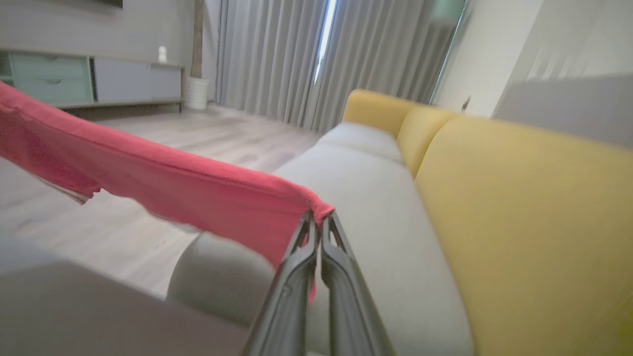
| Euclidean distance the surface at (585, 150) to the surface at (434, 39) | 306.1cm. |
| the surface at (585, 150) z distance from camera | 41.7cm. |
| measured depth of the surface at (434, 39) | 277.2cm. |
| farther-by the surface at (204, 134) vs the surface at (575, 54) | 104.6cm. |
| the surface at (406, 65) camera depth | 292.7cm. |
